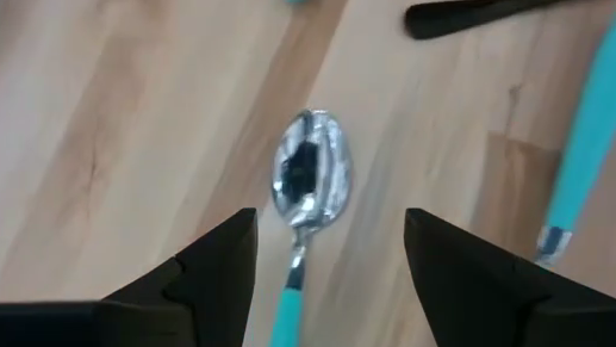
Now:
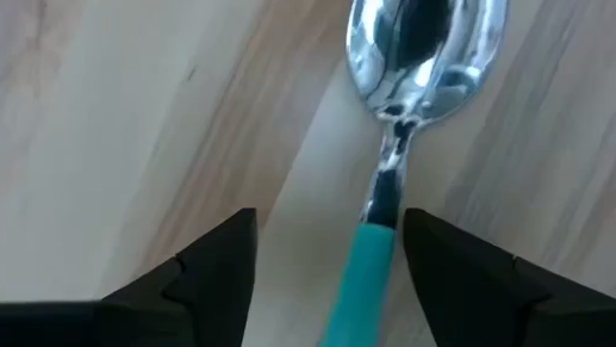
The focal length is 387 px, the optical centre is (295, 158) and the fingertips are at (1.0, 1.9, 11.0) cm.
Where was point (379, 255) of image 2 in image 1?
[295, 307]
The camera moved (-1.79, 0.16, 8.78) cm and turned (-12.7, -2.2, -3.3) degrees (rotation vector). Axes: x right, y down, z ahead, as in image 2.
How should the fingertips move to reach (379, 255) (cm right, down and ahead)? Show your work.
Same point in image 1: (295, 307)
Lens distortion: small
Corrected for the turn = (295, 307) rotated by (12.7, 2.2, 3.3) degrees = (304, 215)
Parallax in x = 304 - 379 = -75 px
Pixels from centre = 304 - 295 = 9 px
Depth = (focal length · move right - pixels from centre · move ahead) / parallax = (387 · (-1.79) - 9 · 8.78) / (-75) = (-692.73 - 79.02) / (-75) = -771.75 / (-75) = 10.3 cm
Right of the camera = (x - centre x) · depth / focal length = (379 - 295) · 10.3 / 387 = 2.2 cm
Down from the camera = (y - centre y) · depth / focal length = (255 - 158) · 10.3 / 387 = 2.6 cm
From the fingertips = (right, down, depth) - fingertips = (2.2, 2.6, 10.3) - (1.0, 1.9, 11.0) = (1.2, 0.7, -0.7) cm
Between the fingers? yes
